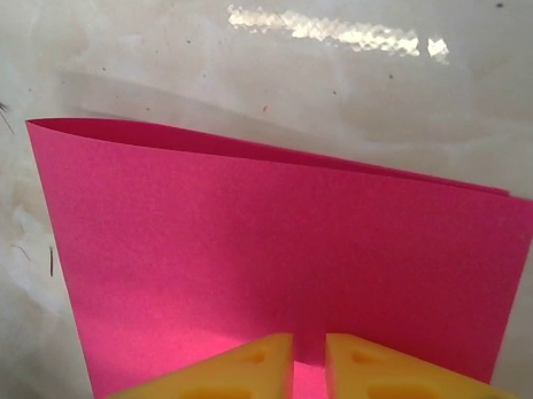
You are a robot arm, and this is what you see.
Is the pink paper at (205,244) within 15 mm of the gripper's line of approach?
no
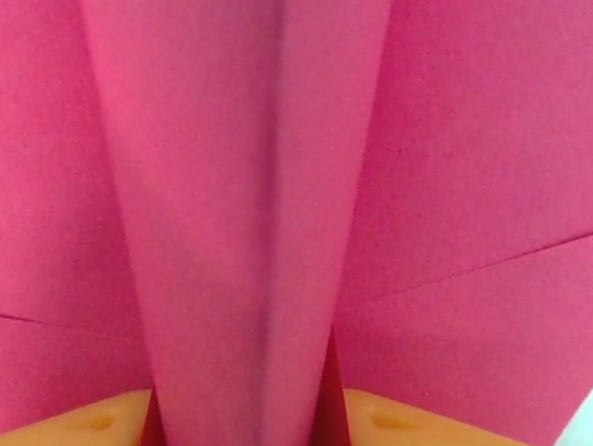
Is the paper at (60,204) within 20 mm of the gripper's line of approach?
no
